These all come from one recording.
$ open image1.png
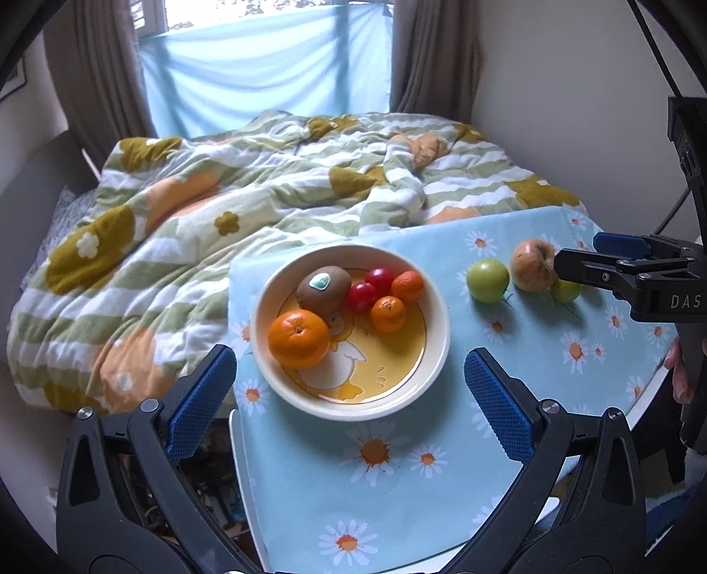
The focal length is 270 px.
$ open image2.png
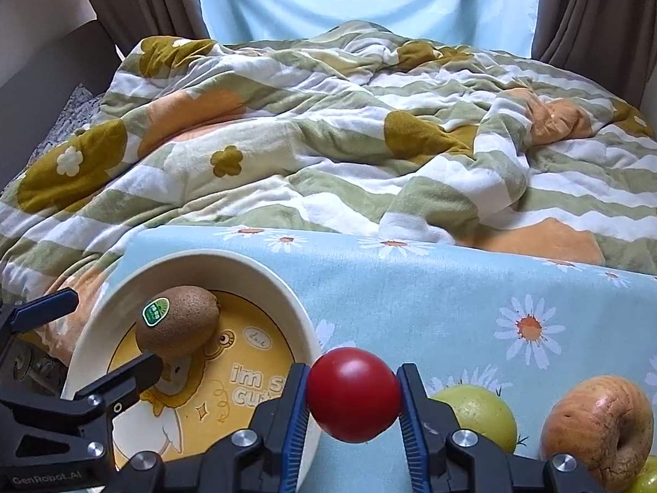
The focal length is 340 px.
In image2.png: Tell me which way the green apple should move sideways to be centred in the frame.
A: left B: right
A
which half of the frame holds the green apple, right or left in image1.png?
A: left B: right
B
